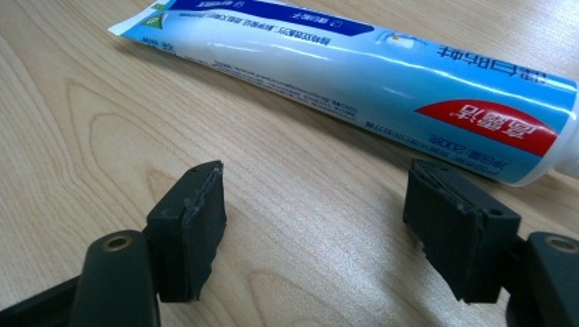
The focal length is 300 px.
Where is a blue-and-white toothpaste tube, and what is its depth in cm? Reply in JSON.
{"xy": [475, 109], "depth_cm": 9.1}
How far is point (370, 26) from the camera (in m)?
0.111
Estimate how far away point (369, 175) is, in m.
0.115
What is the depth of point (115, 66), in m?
0.149
